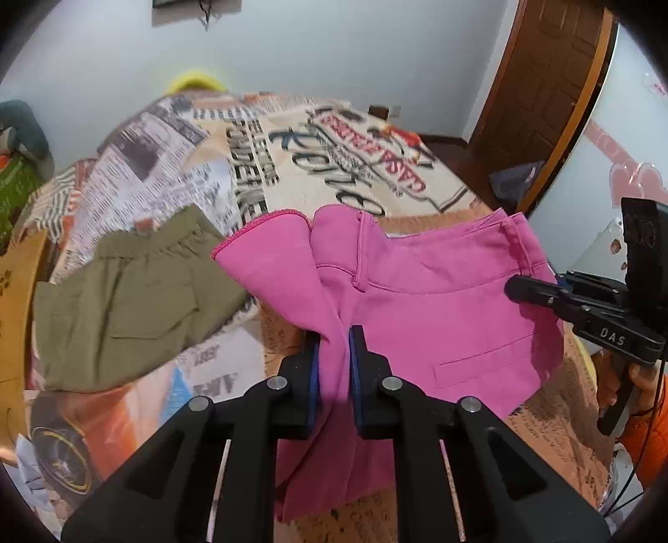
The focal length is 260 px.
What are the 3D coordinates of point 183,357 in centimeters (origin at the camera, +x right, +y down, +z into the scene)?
(-14.6, 8.5, 20.4)

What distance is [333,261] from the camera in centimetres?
12.2

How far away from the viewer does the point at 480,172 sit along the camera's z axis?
1.704 metres

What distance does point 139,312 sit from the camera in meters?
0.221

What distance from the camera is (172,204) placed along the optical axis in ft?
1.131

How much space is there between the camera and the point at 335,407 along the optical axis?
0.304 ft

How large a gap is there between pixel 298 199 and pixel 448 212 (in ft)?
0.714

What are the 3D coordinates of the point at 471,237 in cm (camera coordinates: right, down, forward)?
(11.0, -2.6, 18.6)

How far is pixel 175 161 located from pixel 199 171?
5.3cm

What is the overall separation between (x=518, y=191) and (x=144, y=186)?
183.6 centimetres

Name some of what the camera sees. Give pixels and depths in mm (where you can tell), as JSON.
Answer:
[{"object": "pink pants", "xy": [439, 308]}, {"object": "newspaper-print bedspread", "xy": [292, 166], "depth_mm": 372}, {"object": "brown door", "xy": [543, 91]}]

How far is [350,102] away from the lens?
1.314 metres

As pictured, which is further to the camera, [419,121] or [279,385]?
[419,121]

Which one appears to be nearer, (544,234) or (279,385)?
(279,385)

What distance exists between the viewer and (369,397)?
2.89 inches

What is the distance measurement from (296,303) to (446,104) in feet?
7.000

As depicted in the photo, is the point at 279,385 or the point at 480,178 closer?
the point at 279,385

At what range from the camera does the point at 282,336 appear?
0.185m
